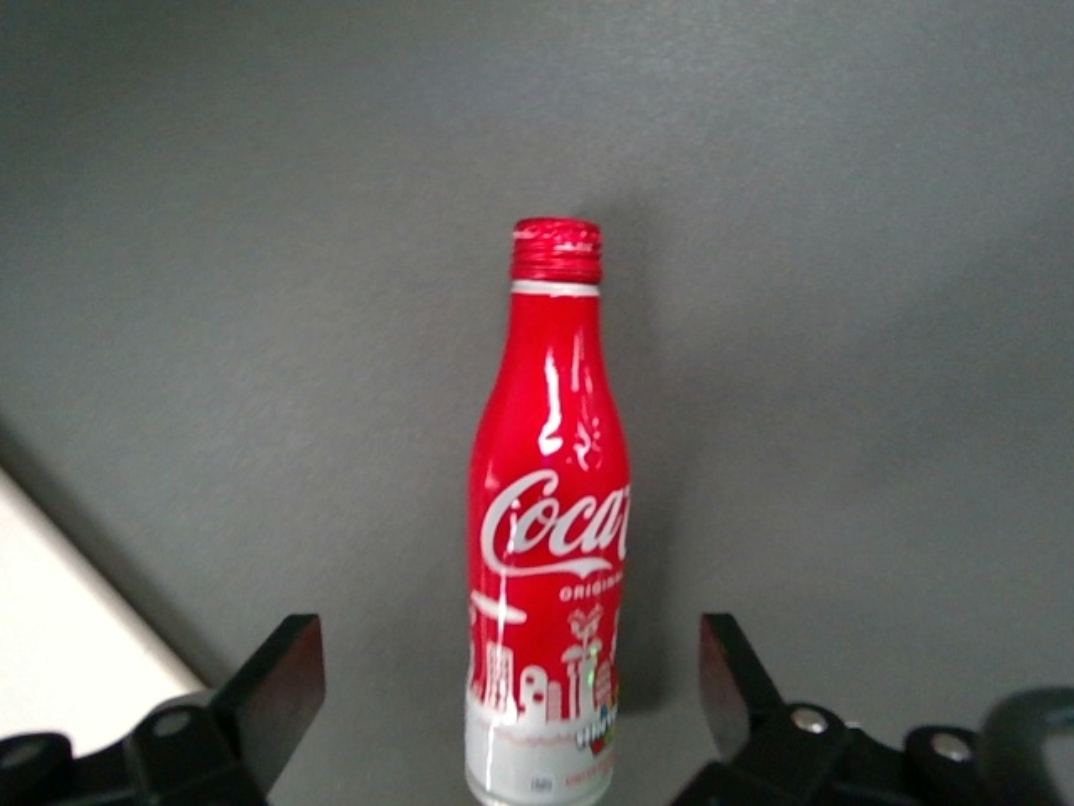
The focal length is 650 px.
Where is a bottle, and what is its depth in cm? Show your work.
Pixel: (552, 506)
Opposite edges: (467, 511), (628, 513)
Size in the image = √((628 - 467)² + (513 - 511)²) = 161 px
True size ≈ 4.9 cm
Distance = focal length × true size / size in the image = 650 × 4.9 / 161 = 19.8 cm
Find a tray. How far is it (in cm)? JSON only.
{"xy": [51, 630], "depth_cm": 25.9}
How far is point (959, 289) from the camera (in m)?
0.212
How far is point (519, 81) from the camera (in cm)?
21.5
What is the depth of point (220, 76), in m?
0.224
